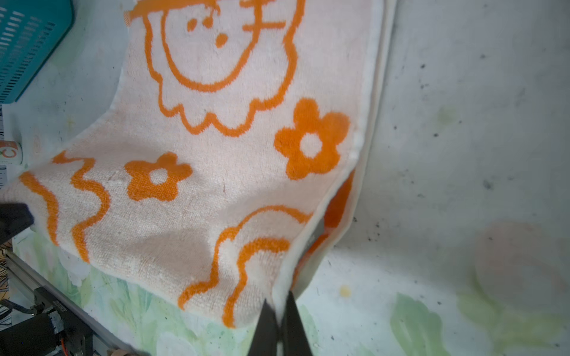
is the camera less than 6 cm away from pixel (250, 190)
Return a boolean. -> False
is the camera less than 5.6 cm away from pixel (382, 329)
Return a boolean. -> False
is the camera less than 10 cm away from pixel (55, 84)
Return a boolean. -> False
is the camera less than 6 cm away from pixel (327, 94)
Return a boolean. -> False
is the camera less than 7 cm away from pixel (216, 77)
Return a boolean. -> False
